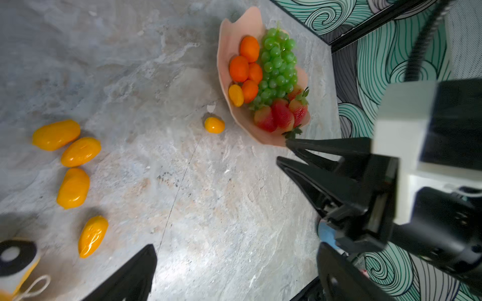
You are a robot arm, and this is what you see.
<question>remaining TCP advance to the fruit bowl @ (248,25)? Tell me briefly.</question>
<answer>The fruit bowl is 326 millimetres ahead.</answer>
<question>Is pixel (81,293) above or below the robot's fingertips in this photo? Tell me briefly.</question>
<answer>In the photo, pixel (81,293) is below the robot's fingertips.</answer>
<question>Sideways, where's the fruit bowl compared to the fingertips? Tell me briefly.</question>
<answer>Just about 26 millimetres right.</answer>
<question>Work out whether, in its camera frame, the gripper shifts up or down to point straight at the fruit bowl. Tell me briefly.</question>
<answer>Looks like up.</answer>
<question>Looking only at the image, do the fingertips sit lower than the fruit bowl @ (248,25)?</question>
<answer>Yes.</answer>
